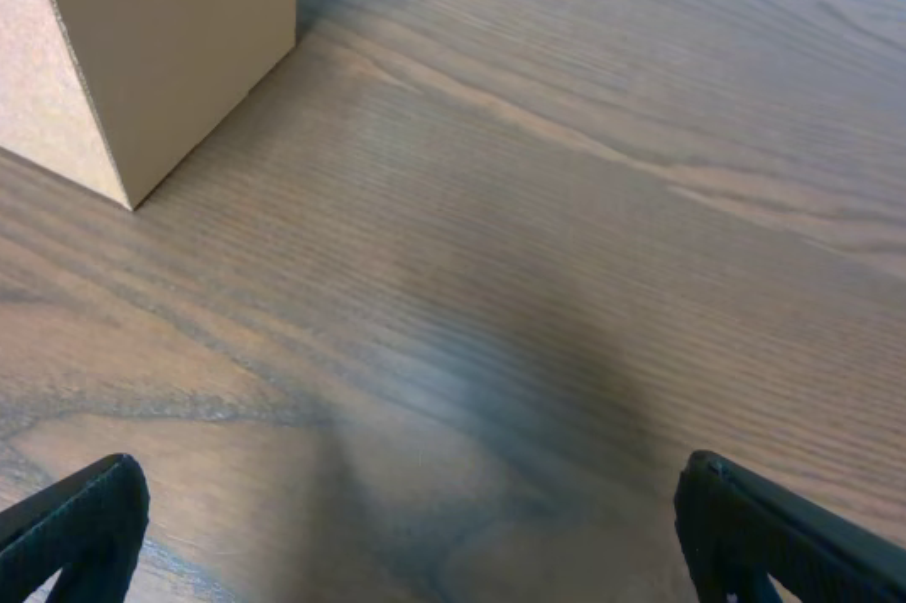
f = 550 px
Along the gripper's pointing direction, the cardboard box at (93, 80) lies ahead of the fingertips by 4.5 inches.
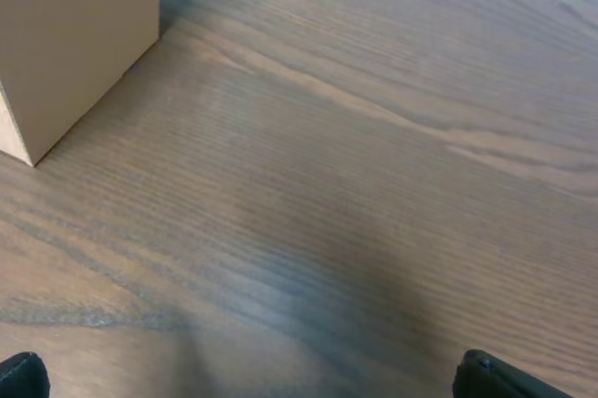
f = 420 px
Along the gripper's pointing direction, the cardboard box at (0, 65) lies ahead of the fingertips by 4.4 inches.
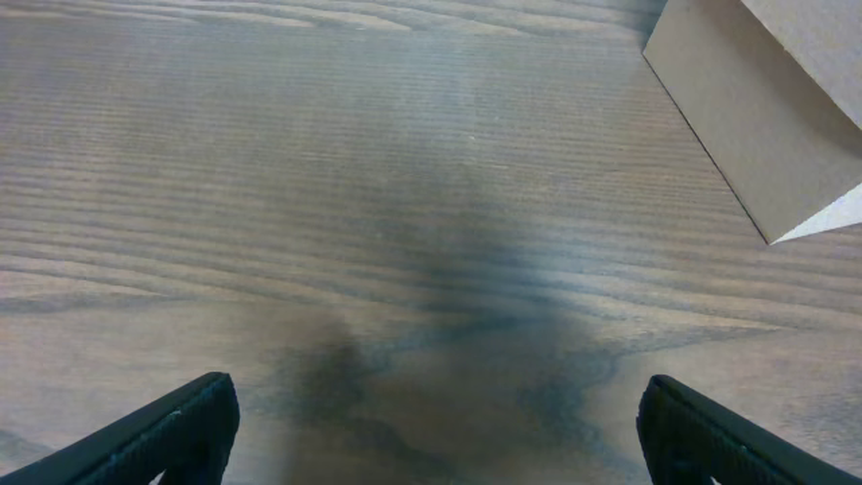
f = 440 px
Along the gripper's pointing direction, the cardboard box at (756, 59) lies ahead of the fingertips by 5.2 inches.
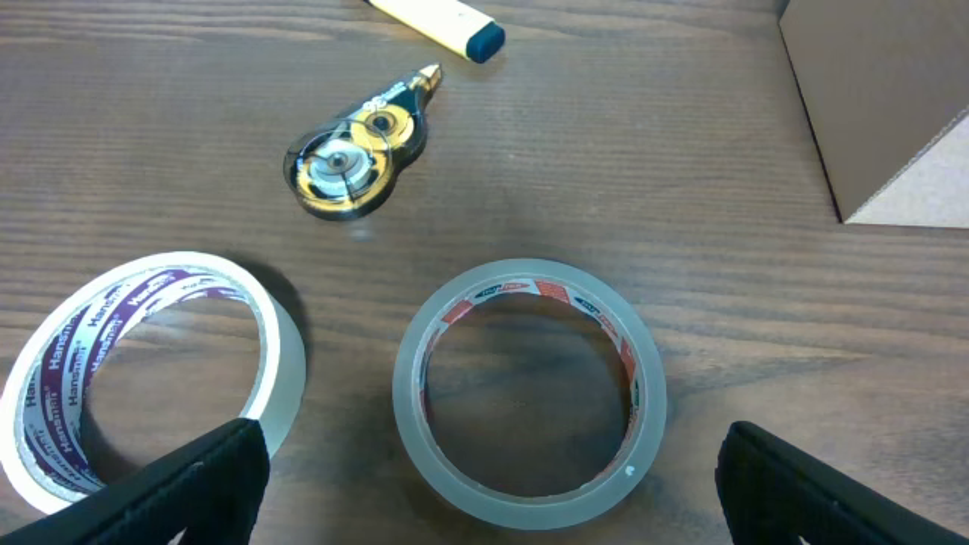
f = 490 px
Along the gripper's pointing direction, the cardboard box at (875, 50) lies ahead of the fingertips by 5.3 inches.
